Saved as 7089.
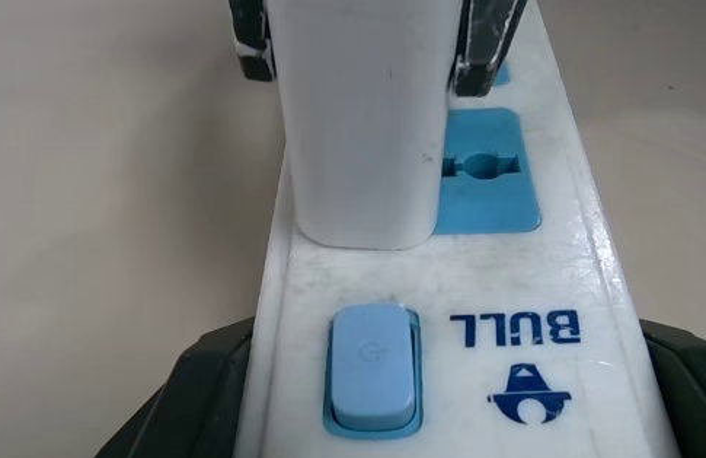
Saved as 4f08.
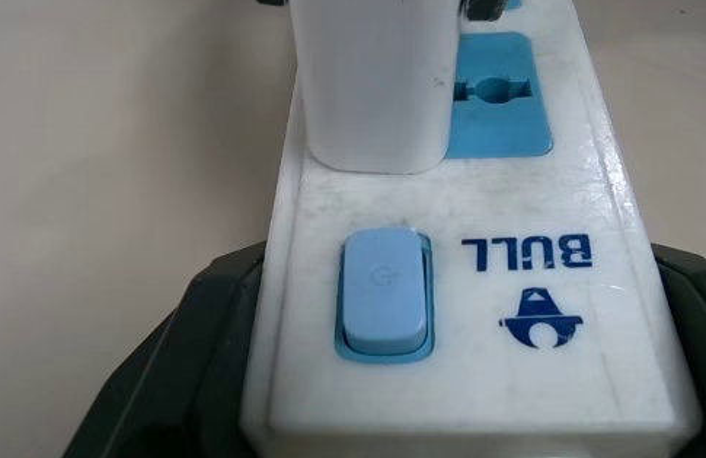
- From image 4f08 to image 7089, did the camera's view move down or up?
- up
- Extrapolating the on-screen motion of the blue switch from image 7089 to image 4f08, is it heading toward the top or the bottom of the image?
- the top
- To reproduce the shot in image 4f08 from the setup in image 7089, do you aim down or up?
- down
